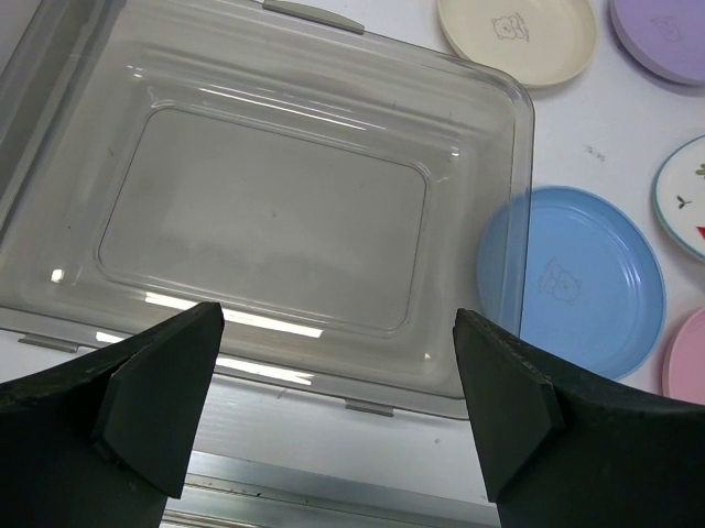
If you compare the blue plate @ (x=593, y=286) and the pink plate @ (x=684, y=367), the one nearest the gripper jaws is the blue plate.
